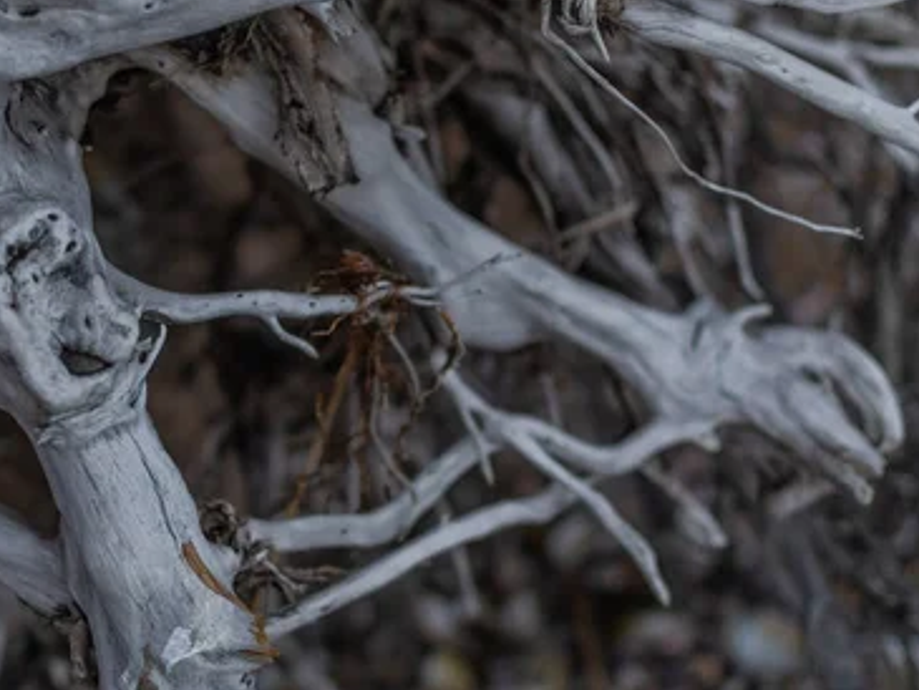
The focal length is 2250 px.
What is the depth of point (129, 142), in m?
1.086
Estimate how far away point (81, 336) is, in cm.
70.8
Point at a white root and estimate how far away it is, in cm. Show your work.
Position in the image: (577, 308)
Opposite edges: (139, 59), (879, 452)
Size in the image = sqrt((879 - 139)**2 + (452 - 59)**2) = 838 px
Real size ~ 33.0 cm
Distance from the camera = focal length * real size / size in the image = 2250 * 33.0 / 838 = 88.6 cm
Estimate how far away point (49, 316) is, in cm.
70.6
